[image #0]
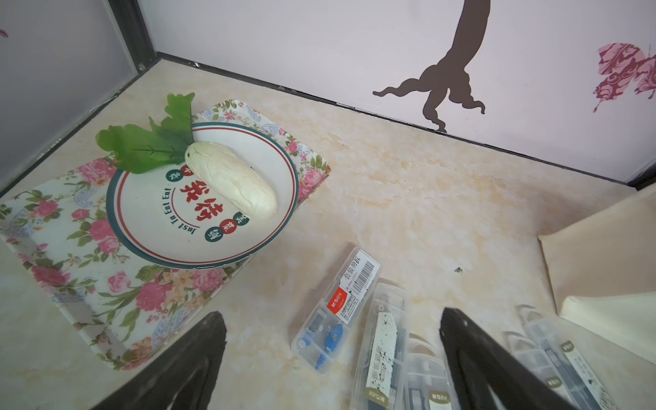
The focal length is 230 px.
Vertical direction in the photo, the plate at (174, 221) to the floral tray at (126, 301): down.
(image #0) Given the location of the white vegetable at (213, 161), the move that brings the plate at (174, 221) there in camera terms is 1.6 inches right, 2.4 inches up and 0.1 inches forward.
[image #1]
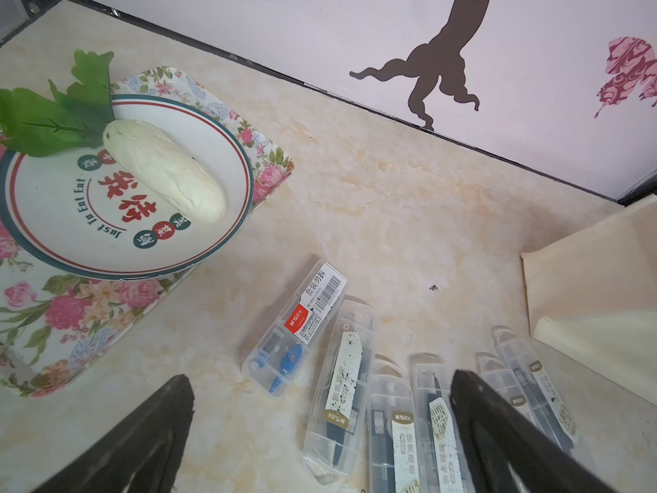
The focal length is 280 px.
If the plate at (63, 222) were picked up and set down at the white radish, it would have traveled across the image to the right.
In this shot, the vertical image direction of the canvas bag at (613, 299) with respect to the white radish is down.
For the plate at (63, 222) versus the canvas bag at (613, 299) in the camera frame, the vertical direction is up.
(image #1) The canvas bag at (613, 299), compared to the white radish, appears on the right side in the image.
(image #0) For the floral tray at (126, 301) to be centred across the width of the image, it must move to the right.
